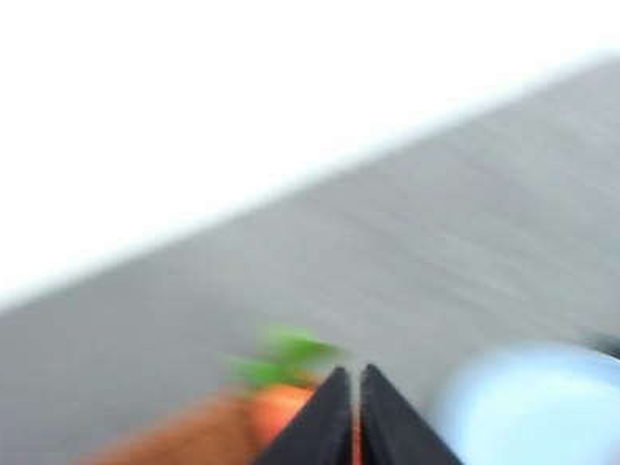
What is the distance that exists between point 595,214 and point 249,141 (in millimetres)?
381

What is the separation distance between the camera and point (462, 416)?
54.2cm

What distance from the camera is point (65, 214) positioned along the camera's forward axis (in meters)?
0.699

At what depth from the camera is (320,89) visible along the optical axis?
2.639 ft

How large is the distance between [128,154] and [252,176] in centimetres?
15.0

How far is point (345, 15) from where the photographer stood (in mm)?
776

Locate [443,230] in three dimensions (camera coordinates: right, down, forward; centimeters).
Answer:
(14.1, -0.2, 74.9)

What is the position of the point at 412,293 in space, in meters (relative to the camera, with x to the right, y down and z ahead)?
(0.097, 0.058, 0.676)

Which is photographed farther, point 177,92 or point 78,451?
point 177,92

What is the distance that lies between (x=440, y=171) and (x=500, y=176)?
70 millimetres

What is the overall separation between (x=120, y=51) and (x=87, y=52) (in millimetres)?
29

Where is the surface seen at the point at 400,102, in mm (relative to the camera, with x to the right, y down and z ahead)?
(113, -163, 886)

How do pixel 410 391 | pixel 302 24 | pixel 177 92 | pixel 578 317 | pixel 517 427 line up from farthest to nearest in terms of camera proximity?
1. pixel 302 24
2. pixel 177 92
3. pixel 578 317
4. pixel 410 391
5. pixel 517 427

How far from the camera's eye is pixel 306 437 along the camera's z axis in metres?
0.096

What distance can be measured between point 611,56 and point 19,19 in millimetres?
836

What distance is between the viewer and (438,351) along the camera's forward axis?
2.019 feet

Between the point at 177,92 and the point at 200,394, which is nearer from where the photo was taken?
the point at 200,394

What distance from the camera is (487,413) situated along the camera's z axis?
549mm

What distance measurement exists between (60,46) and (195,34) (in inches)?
4.84

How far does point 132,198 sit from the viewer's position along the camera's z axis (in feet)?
2.406

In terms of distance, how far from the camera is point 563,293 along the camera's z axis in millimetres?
660

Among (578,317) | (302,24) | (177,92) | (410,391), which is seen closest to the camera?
(410,391)
